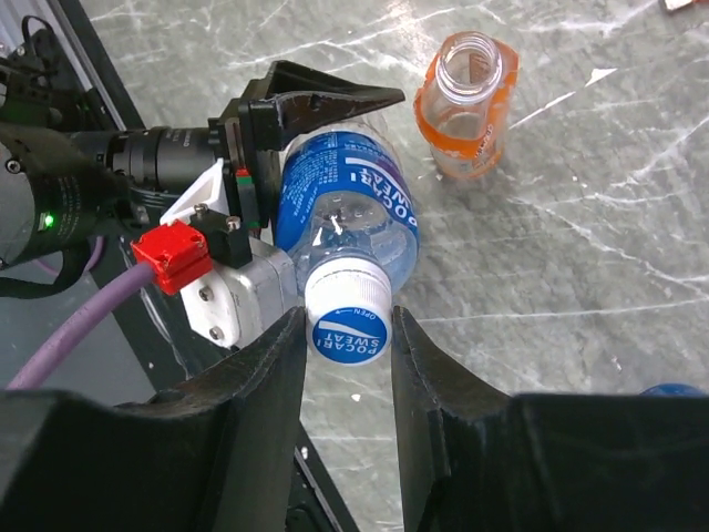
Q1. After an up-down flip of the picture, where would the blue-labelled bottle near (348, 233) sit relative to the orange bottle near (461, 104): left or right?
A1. Left.

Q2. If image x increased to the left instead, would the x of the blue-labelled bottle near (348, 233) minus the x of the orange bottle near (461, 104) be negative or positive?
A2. Positive.

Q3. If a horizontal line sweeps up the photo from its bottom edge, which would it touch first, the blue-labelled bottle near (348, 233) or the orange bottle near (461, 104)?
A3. The blue-labelled bottle.

